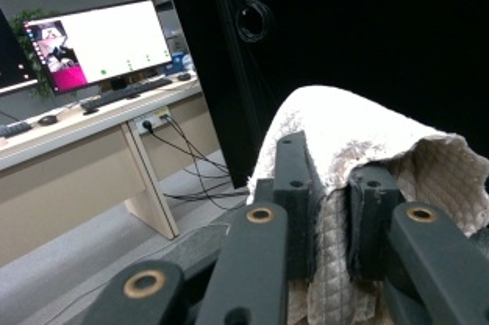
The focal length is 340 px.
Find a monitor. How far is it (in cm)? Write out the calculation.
Location: (99, 44)
Edges: (90, 10), (107, 80)
Apparent span = √((107 − 90)² + (80 − 10)²) = 72 px
Physical span ≈ 34.8 cm
Distance from the camera = focal length × physical span / apparent span = 340 × 34.8 / 72 = 164.3 cm
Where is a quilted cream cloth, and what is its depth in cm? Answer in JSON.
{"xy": [446, 180], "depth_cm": 12.4}
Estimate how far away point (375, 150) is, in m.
0.091
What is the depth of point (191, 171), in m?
2.453
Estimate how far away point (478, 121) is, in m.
1.042
